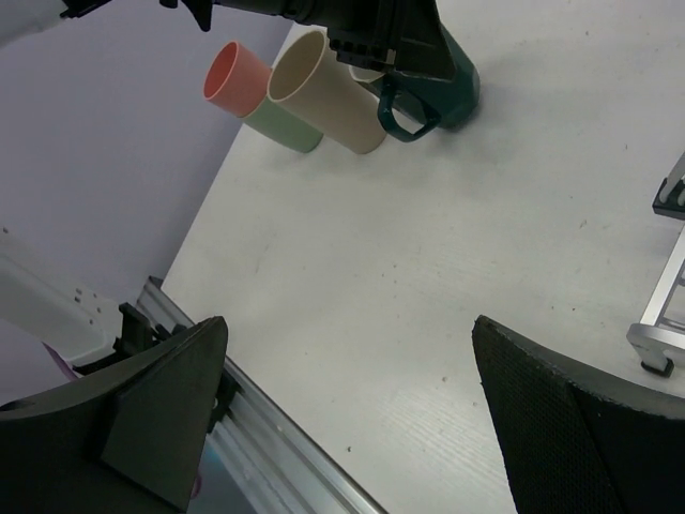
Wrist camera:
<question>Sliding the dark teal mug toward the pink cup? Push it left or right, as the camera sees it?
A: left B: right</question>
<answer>A</answer>
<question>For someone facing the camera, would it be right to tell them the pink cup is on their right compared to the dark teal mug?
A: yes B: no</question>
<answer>A</answer>
